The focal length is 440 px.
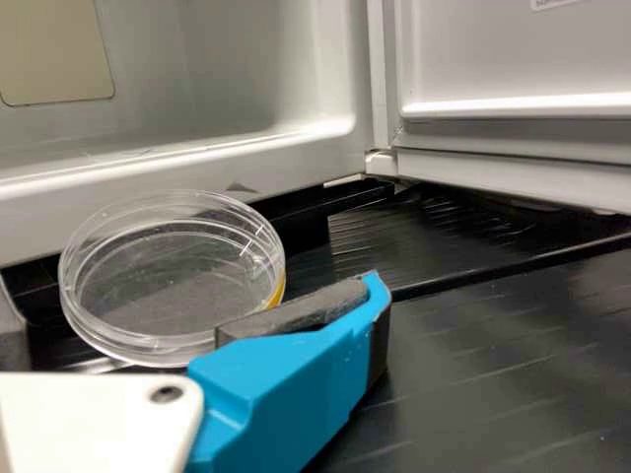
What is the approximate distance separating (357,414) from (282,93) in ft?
0.96

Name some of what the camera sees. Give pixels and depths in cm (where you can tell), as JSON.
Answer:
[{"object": "petri dish", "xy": [173, 275]}, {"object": "bench", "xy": [513, 374], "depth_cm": 15.0}]

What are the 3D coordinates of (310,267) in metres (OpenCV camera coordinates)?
(-0.002, 0.020, 0.263)

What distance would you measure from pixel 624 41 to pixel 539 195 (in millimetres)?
72

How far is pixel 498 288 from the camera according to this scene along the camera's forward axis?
0.21 meters

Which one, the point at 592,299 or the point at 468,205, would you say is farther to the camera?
the point at 468,205

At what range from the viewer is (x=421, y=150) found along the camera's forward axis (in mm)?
279

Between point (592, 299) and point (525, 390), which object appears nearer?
point (525, 390)

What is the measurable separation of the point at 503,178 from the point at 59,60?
1.347ft

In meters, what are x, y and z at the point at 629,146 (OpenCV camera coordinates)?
(0.120, -0.033, 0.168)

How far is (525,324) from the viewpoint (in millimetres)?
177

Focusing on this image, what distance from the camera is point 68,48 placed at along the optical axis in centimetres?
42.3

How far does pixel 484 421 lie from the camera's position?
0.13 metres

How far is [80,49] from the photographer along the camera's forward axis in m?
0.43

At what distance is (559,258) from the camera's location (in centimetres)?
23.4

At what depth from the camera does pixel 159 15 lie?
0.46m

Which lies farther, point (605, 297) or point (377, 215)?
point (377, 215)

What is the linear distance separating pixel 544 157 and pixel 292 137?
0.496 ft
